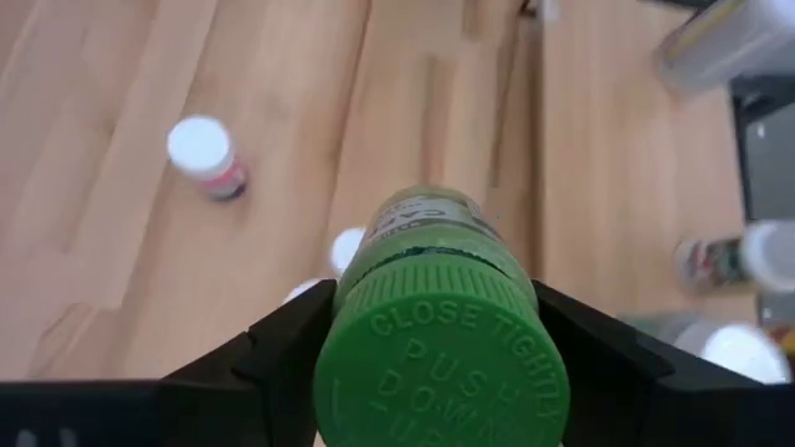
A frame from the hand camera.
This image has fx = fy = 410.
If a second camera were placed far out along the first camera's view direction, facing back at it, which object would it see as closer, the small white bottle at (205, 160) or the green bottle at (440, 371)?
the small white bottle
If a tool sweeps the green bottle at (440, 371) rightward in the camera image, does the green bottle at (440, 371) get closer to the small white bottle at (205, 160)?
no
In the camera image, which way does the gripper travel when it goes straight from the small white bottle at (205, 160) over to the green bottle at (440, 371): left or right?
right
